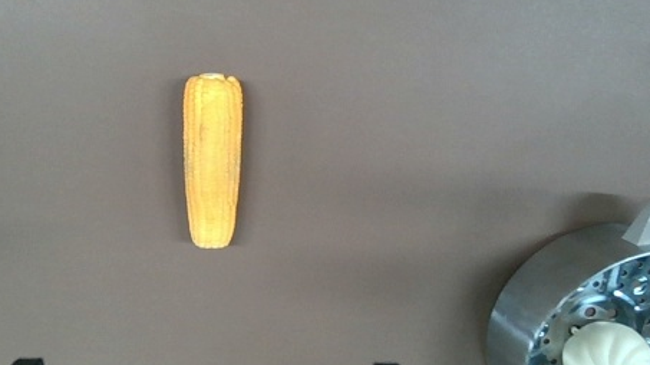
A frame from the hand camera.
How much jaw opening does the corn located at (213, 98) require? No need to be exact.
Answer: The corn located at (213, 98): about 2 inches.
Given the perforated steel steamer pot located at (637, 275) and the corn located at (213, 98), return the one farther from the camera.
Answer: The more distant is the perforated steel steamer pot.
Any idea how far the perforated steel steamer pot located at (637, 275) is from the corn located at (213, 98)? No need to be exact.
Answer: Straight line: 18 inches.
